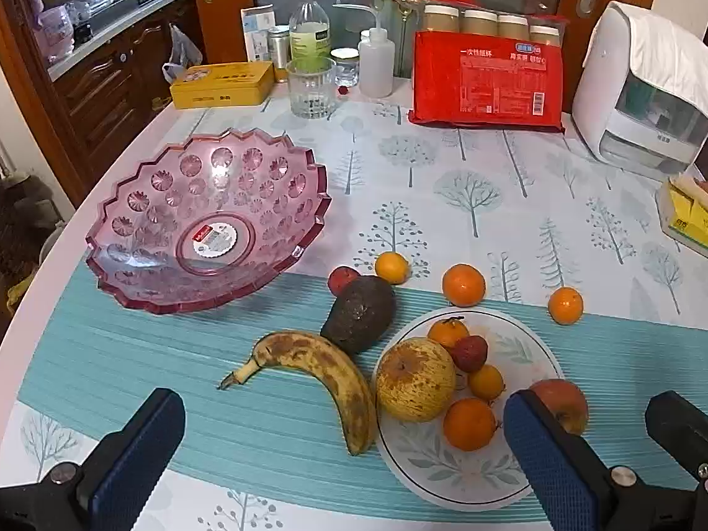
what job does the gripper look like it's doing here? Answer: It looks like it's sorting or picking up fruit around the plate, possibly to move it to the bowl.
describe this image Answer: A two-fingered gripper hangs over a table with a tree-print cover, where fruit lies on and around a white plate next to an empty pink glass bowl, with packages and bottles at the back.
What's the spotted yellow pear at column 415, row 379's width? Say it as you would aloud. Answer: sixty-eight millimetres
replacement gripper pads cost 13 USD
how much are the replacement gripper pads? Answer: The replacement gripper pads cost 13 USD.
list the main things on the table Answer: pink bowl, plate, assorted fruit, red package, boxes, bottles, jars
